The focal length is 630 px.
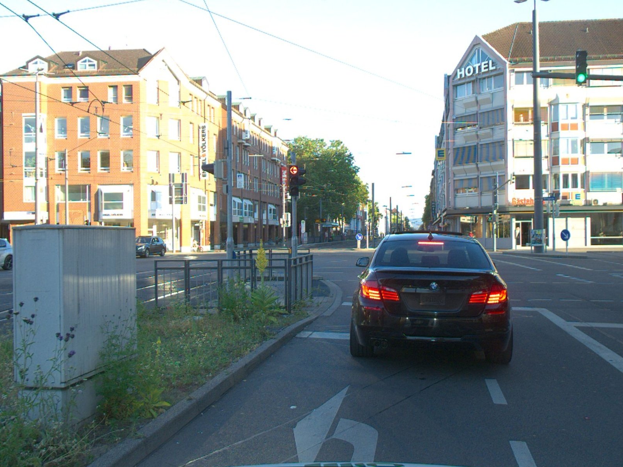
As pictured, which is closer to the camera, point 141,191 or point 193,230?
point 141,191

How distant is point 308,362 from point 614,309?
8102mm

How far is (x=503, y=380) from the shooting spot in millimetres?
6574

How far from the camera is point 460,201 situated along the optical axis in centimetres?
6255

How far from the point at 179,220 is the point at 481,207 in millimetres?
30439

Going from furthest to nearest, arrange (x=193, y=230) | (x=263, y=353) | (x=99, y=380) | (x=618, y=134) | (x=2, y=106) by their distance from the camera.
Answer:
(x=193, y=230) > (x=2, y=106) > (x=618, y=134) > (x=263, y=353) > (x=99, y=380)

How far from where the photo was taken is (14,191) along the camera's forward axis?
62857 millimetres

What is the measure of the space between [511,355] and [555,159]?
55154 millimetres

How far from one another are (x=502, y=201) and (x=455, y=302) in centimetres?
5453

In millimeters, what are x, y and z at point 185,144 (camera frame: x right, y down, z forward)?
(-13090, -8818, 65656)

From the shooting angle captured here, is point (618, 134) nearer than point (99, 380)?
No

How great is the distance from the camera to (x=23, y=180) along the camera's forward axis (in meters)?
62.8

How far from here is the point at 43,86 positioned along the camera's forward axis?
62731mm

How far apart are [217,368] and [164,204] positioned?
5869 centimetres

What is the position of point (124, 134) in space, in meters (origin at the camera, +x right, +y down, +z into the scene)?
(-19.94, -10.14, 67.38)

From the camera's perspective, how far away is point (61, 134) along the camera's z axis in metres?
64.7

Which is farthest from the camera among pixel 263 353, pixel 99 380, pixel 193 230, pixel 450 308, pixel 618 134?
pixel 193 230

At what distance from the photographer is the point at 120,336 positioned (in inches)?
199

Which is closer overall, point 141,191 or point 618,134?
point 618,134

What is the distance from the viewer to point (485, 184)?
2361 inches

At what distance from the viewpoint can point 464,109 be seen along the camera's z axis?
204 ft

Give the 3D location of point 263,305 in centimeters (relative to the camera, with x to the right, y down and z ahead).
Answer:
(-77, 111, 1012)

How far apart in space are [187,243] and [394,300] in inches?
2382
